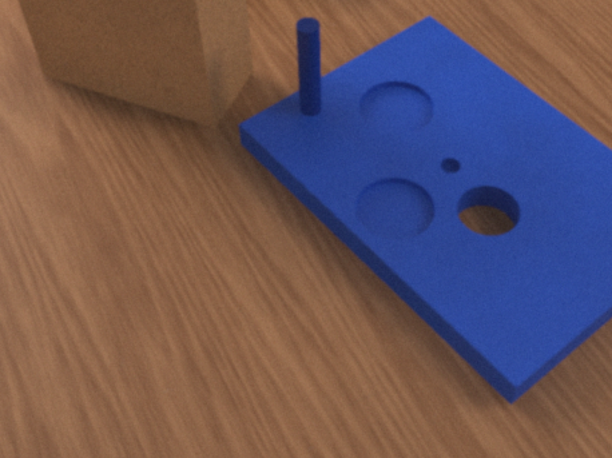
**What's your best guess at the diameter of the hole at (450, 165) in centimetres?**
roughly 1.0 centimetres

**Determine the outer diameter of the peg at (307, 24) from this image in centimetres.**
roughly 1.1 centimetres

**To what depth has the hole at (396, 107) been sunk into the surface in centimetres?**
roughly 0.4 centimetres

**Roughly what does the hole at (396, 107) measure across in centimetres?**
roughly 3.8 centimetres

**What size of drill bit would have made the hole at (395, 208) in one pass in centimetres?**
roughly 3.6 centimetres

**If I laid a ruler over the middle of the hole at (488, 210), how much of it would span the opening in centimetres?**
roughly 2.9 centimetres

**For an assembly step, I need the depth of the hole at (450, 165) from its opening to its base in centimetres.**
roughly 0.5 centimetres

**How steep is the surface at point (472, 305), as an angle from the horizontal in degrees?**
roughly 0°

